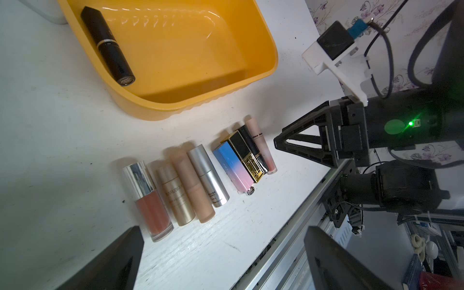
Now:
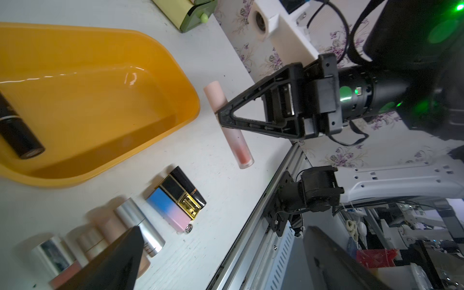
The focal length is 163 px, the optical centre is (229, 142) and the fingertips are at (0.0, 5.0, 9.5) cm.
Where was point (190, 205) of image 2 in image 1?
[254, 167]
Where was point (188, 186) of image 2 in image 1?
[252, 148]
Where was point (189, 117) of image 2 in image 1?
[262, 71]
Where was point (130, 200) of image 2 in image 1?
[201, 146]
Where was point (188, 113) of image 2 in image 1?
[262, 68]
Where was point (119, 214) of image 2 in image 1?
[191, 158]
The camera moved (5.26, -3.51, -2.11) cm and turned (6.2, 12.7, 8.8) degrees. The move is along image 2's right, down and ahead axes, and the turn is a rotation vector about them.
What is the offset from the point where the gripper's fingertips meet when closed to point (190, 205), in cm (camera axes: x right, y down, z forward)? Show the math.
Same point in image 1: (254, 167)
Lens distortion: small
Without the rotation = (254, 167) rotated by (-6.2, -12.7, -8.8) degrees = (223, 184)
Parallax in x = 223 − 190 = 33 px
Pixels from centre = 223 − 229 = -6 px
Depth = (focal length × move right − pixels from centre × move ahead) / parallax = (163 × 5.26 − (-6) × (-2.11)) / 33 = (857.38 − 12.66) / 33 = 844.72 / 33 = 25.6 cm
Right of the camera ≈ -6.1 cm
Down from the camera ≈ 9.2 cm
From the fingertips = (right, down, depth) − fingertips = (-6.1, 9.2, 25.6) − (0.0, 5.0, 9.5) = (-6.1, 4.2, 16.1) cm
Between the fingers? no
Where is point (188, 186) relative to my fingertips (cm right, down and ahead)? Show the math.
Same point in image 1: (252, 148)
Lens distortion: small
Without the rotation = (252, 148) rotated by (-6.2, -12.7, -8.8) degrees = (218, 165)
Parallax in x = 218 − 188 = 30 px
Pixels from centre = 218 − 229 = -11 px
Depth = (focal length × move right − pixels from centre × move ahead) / parallax = (163 × 5.26 − (-11) × (-2.11)) / 30 = (857.38 − 23.21) / 30 = 834.17 / 30 = 27.8 cm
Right of the camera ≈ -6.9 cm
Down from the camera ≈ 6.9 cm
From the fingertips = (right, down, depth) − fingertips = (-6.9, 6.9, 27.8) − (0.0, 5.0, 9.5) = (-6.9, 1.9, 18.3) cm
Between the fingers? no
